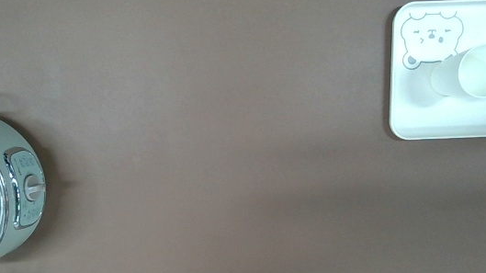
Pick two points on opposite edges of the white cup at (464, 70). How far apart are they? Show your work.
Real size ~ 6.2 cm
Edge pixels: (464, 51), (464, 96)
Apparent size = 96 - 51 = 45 px
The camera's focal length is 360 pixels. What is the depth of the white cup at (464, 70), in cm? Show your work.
Depth = focal length * real size / apparent size = 360 * 6.2 / 45 = 49.6 cm
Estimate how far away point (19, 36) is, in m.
0.583
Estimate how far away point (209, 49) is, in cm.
58.7
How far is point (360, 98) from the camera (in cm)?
60.0
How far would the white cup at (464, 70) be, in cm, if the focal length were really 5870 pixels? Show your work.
Depth = focal length * real size / apparent size = 5870 * 6.2 / 45 = 808.8 cm
